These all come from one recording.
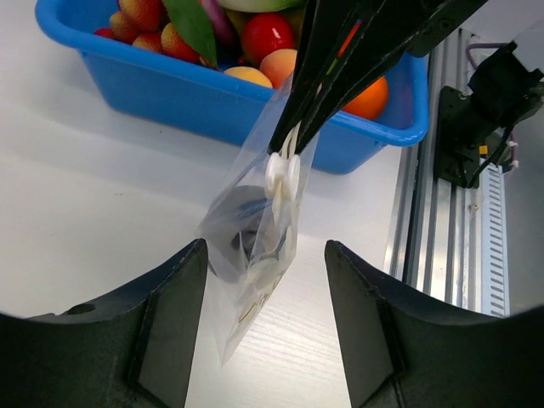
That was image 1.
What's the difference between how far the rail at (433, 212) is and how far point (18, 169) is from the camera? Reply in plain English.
Behind point (18, 169), at a greater camera distance, sits the rail at (433, 212), by 0.105 m.
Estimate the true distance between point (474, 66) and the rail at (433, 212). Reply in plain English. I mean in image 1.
Point (474, 66) and the rail at (433, 212) sit about 0.370 m from each other.
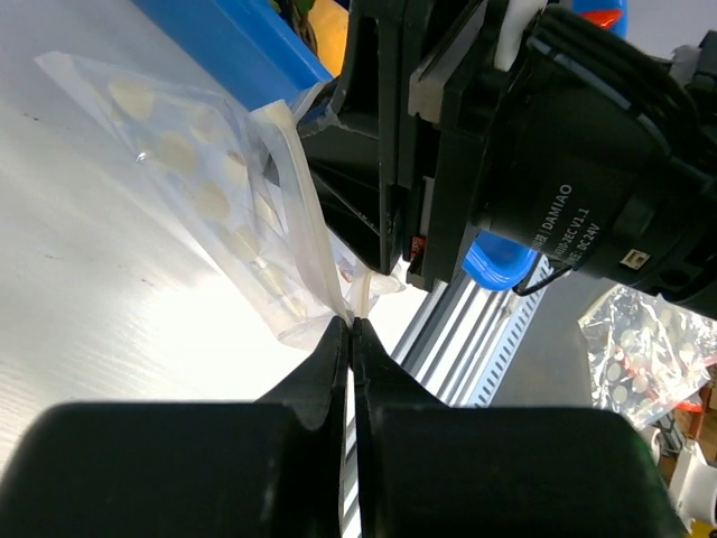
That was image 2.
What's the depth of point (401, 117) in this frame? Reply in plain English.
The camera's distance to point (401, 117) comes out to 0.099 m.
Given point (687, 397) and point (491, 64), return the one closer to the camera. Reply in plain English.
Checking point (687, 397) against point (491, 64), the one with less depth is point (491, 64).
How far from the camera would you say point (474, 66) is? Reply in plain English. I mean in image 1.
From where the picture was taken, point (474, 66) is about 0.633 m away.
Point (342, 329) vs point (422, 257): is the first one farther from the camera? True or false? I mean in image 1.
False
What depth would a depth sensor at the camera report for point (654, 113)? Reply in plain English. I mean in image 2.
Point (654, 113) is at a depth of 0.096 m.
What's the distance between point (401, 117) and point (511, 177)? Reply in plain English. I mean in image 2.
Straight-line distance, point (401, 117) to point (511, 177): 0.035 m.
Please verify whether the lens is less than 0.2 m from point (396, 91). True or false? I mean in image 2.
True
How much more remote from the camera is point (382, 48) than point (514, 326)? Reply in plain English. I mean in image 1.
Along the viewing axis, point (382, 48) lies beyond point (514, 326) by 0.072 m.
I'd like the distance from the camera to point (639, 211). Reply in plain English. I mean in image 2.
In camera coordinates, point (639, 211) has a depth of 0.103 m.
